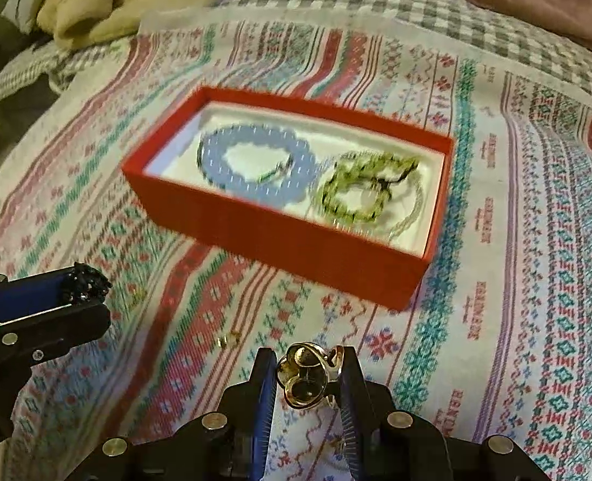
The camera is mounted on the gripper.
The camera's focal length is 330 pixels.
Operator: How far are the red box @ x=284, y=228 and the spot at x=388, y=403 from each other in cm? No need to be exact. Leave out the unit.
Robot: 10
Operator: Need depth of the patterned bedspread @ x=576, y=271 from the camera. Measure in cm. No need to be exact. Leave out the unit.
Robot: 17
Operator: camera to the red box @ x=284, y=228 distance pls
Measure in cm. No need to be exact. Leave out the unit.
Robot: 16
Operator: nearer the camera? the spot at x=255, y=189 or the spot at x=388, y=403
Robot: spot at x=388, y=403
